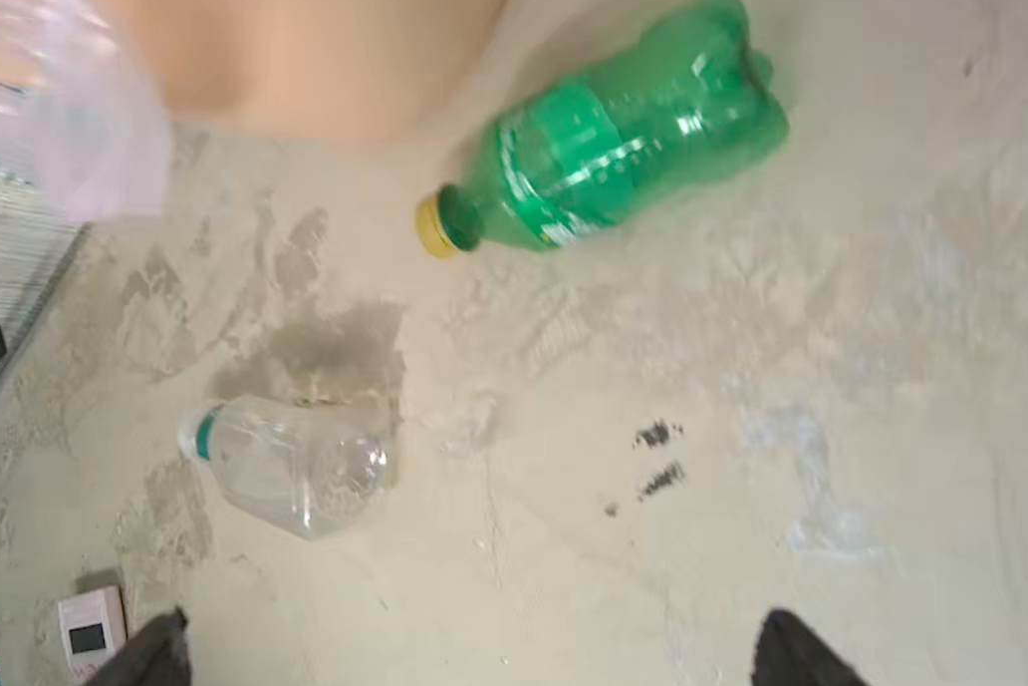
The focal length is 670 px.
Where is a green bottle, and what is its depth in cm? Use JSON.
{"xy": [621, 136], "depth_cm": 24.7}
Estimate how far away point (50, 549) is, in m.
0.629
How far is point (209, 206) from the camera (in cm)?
49.2
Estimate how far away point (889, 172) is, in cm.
24.4
